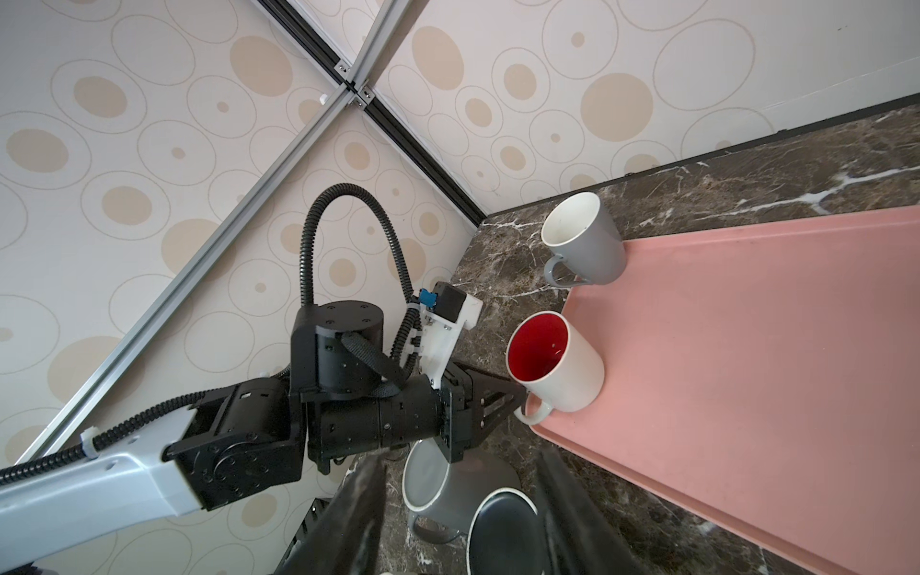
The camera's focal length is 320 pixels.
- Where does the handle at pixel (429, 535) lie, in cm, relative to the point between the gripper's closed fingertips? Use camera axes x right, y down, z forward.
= (-3.7, 24.5, 30.9)
